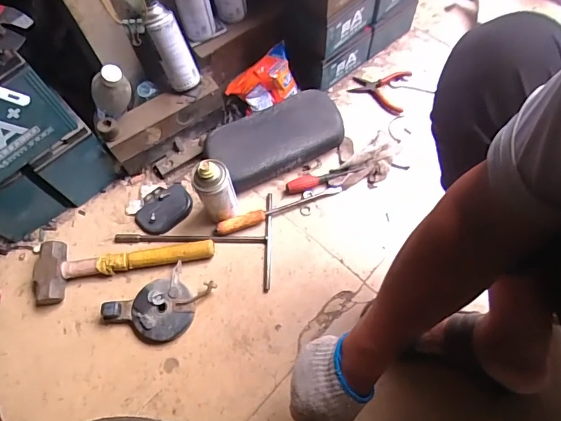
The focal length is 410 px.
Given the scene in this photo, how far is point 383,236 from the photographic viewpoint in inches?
32.19

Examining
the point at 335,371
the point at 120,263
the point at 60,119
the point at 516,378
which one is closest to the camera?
the point at 335,371

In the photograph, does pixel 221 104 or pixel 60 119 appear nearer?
pixel 60 119

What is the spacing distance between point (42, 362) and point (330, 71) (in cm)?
82.8

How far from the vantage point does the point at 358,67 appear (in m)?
0.99

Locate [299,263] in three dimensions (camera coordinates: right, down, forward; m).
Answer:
(0.038, 0.103, 0.797)

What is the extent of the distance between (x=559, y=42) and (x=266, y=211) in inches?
21.45

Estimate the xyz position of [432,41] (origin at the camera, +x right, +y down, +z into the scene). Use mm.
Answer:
(383, -427, 1036)

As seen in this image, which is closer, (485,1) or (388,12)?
(388,12)

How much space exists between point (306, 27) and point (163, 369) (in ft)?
2.52

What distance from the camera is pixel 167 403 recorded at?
0.70 metres

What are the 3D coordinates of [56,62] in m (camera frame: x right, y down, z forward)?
(-0.425, -0.281, 0.776)

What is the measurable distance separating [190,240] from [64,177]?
28.3cm

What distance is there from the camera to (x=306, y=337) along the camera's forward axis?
2.428 feet

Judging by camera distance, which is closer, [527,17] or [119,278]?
[527,17]

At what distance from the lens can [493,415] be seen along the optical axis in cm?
72.9

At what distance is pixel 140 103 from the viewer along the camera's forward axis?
2.686 ft

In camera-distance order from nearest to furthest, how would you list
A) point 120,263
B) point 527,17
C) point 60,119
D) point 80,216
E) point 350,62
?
point 527,17, point 60,119, point 120,263, point 80,216, point 350,62

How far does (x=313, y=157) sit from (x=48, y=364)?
0.64m

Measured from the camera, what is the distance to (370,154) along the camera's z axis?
33.68 inches

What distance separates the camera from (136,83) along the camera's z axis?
0.81 m

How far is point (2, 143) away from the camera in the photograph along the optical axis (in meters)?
0.64

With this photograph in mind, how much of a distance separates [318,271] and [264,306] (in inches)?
4.82
